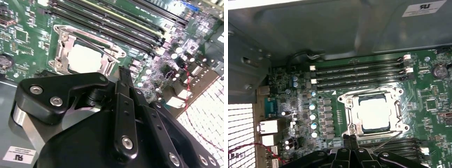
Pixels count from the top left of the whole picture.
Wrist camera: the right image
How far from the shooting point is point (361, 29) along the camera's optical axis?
14.6 centimetres

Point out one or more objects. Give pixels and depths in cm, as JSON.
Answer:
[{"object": "cpu cover", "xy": [351, 116], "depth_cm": 20.9}]

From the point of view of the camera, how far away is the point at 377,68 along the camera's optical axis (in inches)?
8.64

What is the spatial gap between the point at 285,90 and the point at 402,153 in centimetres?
20.1

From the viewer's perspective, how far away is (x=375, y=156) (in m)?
0.105

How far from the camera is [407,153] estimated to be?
0.663ft

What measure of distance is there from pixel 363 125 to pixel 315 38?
0.137 meters

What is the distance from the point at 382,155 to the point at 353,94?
0.118m

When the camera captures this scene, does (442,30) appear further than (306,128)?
No

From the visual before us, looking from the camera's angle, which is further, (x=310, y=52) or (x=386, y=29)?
(x=310, y=52)

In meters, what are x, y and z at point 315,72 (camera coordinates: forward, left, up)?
(0.208, 0.036, 0.019)

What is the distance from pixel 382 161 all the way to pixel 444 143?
0.168 meters

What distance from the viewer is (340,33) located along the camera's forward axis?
5.93 inches

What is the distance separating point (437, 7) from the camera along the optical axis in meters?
0.119

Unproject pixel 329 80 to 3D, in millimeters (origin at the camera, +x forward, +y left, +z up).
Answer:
(218, 16, 8)

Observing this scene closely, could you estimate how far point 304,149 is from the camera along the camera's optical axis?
0.210m

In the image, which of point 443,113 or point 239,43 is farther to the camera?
point 443,113

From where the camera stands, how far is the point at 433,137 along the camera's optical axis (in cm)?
20.8
